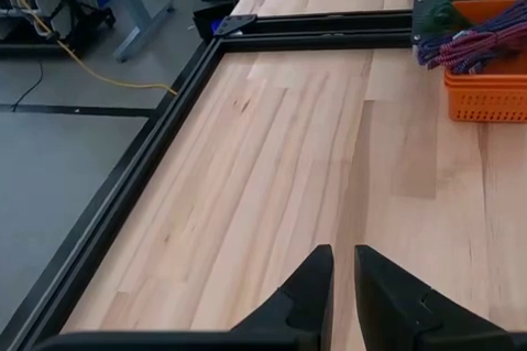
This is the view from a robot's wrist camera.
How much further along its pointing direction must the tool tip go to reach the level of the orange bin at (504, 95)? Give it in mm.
284 millimetres.
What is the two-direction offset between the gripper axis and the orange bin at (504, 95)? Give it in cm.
Right: 18.6 centimetres; up: 3.4 centimetres.
